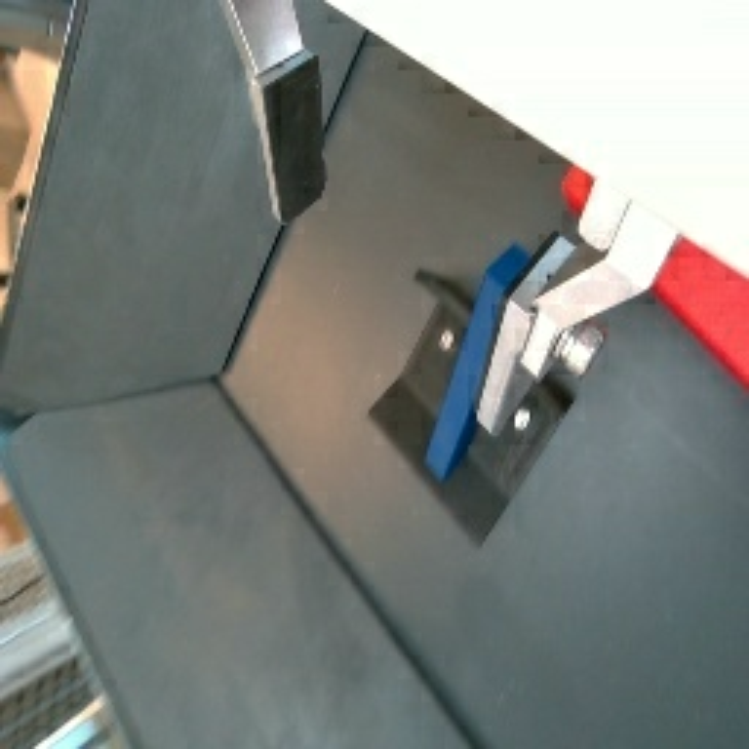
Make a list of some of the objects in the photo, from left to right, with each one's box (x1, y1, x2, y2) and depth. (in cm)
1. black metal bracket: [372, 272, 576, 544]; 36.1 cm
2. blue rectangular block: [427, 243, 530, 480]; 32.8 cm
3. red plastic part: [562, 167, 749, 386]; 25.9 cm

